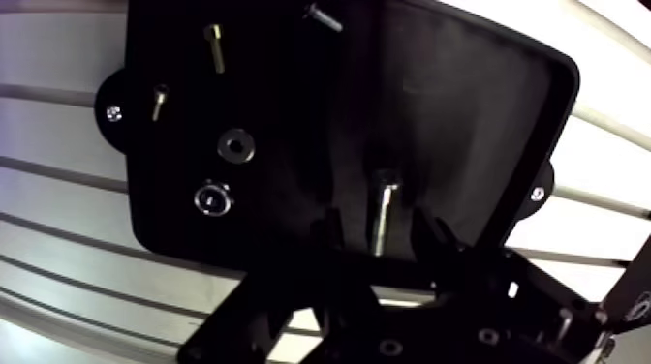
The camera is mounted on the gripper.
3D distance between the nut at (212, 197) and the black tray at (466, 107) (centimetres): 13
the washer est. width (centimetres): 2
sensor-to-small screw at (160, 102) distance (centimetres): 15
further back: the brass screw at (215, 46) or the washer: washer
